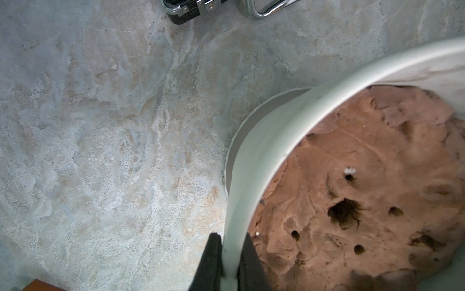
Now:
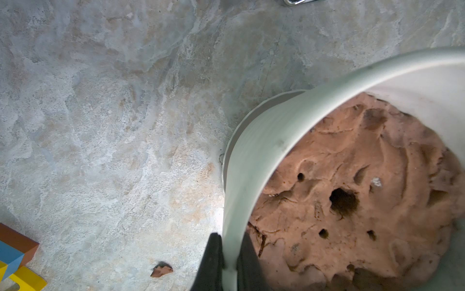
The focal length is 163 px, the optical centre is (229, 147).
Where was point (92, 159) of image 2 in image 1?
[104, 205]
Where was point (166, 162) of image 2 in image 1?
[172, 194]
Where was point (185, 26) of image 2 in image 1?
[166, 63]
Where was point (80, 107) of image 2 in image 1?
[86, 160]
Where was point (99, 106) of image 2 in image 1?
[102, 155]
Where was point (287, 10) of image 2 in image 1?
[260, 22]
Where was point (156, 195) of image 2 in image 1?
[168, 227]
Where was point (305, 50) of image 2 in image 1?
[286, 56]
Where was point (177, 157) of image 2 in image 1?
[181, 187]
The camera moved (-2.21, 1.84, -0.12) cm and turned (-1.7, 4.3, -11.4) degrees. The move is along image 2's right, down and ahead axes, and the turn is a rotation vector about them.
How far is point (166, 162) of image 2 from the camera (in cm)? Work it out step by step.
In image 1: (172, 194)
Lens distortion: small
Corrected for the turn = (172, 194) rotated by (1.7, -4.3, 11.4) degrees = (150, 177)
Shift in x = 150 - 166 = -16 px
Pixels from centre = 150 - 229 = -79 px
Depth = (focal length * move right - pixels from centre * move ahead) / shift = (163 * (-2.21) - (-79) * (-0.12)) / (-16) = (-360.23 - 9.48) / (-16) = -369.71 / (-16) = 23.1 cm
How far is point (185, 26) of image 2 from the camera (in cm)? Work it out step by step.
In image 1: (166, 63)
Lens distortion: small, but non-square pixels can throw off triangulation
Depth by eye ≈ 21.5 cm
